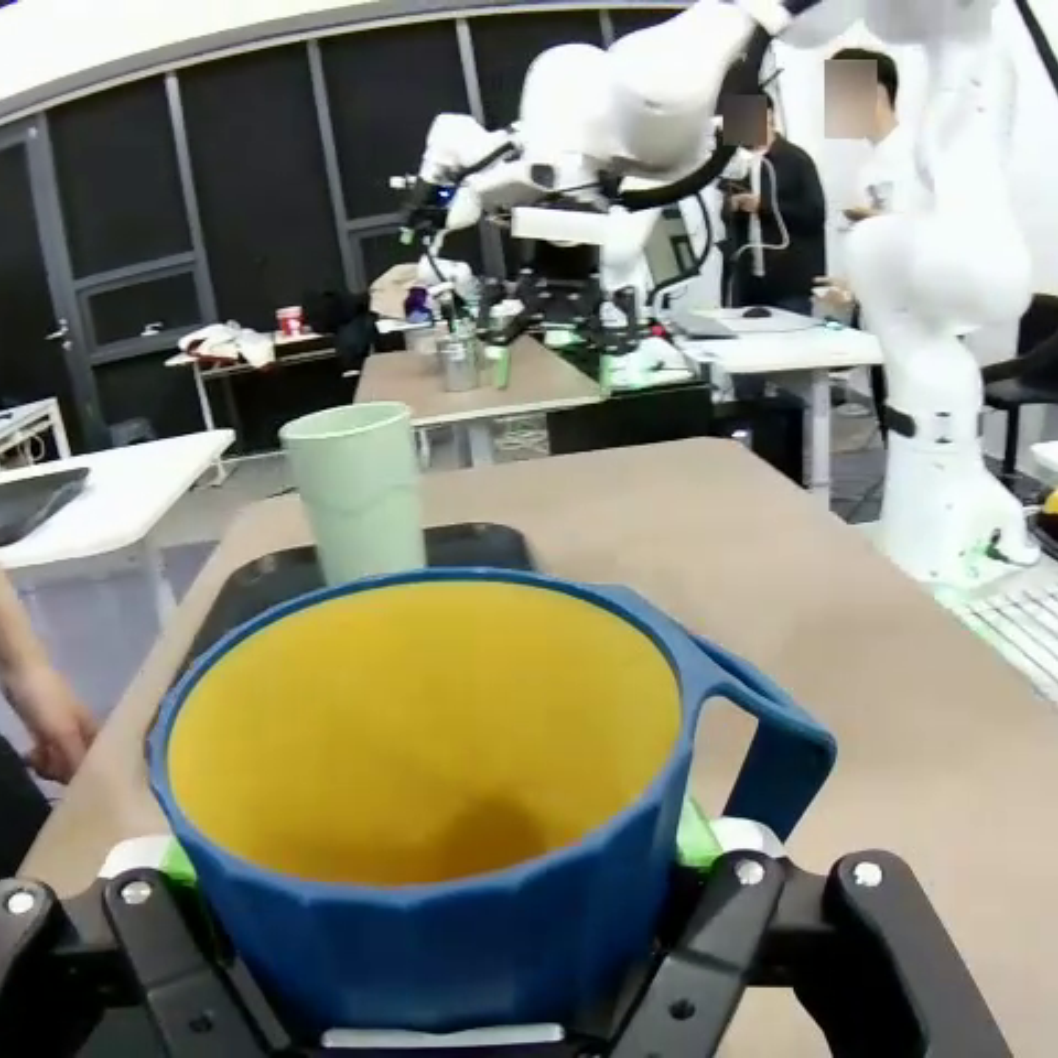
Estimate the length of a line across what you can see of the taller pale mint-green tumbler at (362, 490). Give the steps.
Physical size ≈ 7.5 cm
Edge pixels: (304, 502), (416, 480)
Size in the image = √((416 - 304)² + (502 - 480)²) = 114 px
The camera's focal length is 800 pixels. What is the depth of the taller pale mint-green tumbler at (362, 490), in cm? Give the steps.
Distance from the camera = focal length · physical size / size in the image = 800 · 7.5 / 114 = 52.6 cm
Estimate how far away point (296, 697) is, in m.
0.13
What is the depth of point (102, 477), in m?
1.23
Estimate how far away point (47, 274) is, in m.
4.41
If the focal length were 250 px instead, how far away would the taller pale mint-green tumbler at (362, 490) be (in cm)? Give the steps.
Distance from the camera = focal length · physical size / size in the image = 250 · 7.5 / 114 = 16.4 cm
